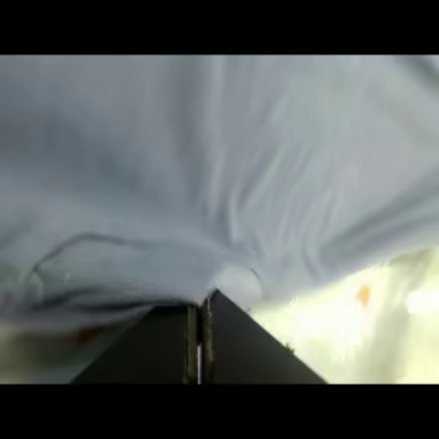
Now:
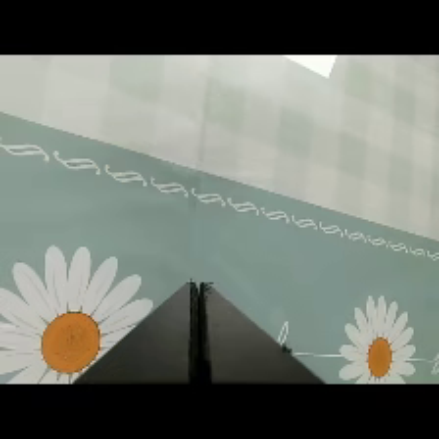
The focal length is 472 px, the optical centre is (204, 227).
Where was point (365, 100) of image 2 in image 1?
out of view
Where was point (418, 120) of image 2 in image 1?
out of view
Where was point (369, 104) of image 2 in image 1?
out of view
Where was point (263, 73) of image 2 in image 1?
out of view
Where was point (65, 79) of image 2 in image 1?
out of view
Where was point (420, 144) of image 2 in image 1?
out of view
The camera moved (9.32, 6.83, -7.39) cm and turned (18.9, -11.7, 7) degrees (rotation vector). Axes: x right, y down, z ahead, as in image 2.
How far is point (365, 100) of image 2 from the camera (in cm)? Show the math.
In image 1: out of view, so can't triangulate
Depth by eye ≈ 47.4 cm
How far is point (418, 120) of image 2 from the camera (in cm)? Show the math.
In image 1: out of view, so can't triangulate
Depth by eye ≈ 52.3 cm
